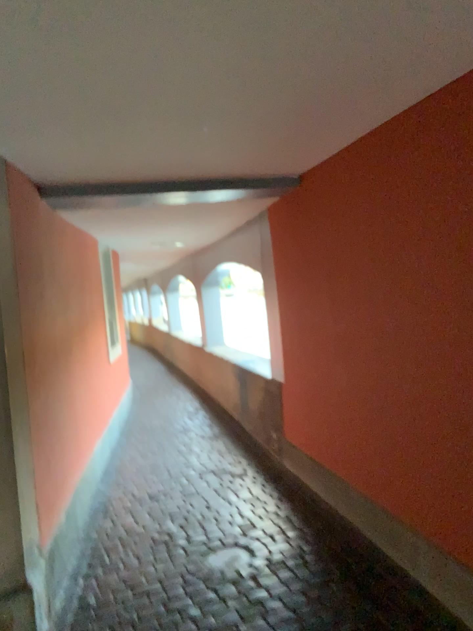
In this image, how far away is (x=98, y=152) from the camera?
231 centimetres

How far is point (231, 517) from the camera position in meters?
3.25

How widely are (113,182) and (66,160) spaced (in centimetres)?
48

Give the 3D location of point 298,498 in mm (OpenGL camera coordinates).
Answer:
(408, -1233, -3455)

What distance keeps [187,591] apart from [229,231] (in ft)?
9.38

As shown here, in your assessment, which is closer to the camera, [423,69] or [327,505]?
[423,69]

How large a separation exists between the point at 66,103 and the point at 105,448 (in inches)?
128

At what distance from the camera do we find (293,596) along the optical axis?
94.6 inches

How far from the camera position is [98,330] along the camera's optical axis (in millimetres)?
4895

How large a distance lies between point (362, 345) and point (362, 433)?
1.63 ft

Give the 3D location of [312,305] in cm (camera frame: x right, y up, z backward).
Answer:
(49, 2, -334)

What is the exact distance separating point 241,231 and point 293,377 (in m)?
1.46

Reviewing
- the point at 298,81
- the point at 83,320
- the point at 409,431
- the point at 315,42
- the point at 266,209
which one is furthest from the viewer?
the point at 83,320

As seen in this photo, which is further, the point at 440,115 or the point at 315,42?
the point at 440,115

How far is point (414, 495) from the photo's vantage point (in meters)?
2.43

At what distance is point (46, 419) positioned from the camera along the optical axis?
9.08ft

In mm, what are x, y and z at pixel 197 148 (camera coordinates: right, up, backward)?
(-174, 728, -2404)

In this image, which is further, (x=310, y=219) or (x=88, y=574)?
(x=310, y=219)

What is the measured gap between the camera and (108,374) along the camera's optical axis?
4.89 metres

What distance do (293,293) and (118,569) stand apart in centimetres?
199

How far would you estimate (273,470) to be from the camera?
13.3 feet

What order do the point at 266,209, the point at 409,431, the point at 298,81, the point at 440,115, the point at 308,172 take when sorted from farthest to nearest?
the point at 266,209
the point at 308,172
the point at 409,431
the point at 440,115
the point at 298,81

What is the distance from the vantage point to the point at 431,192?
6.85 ft
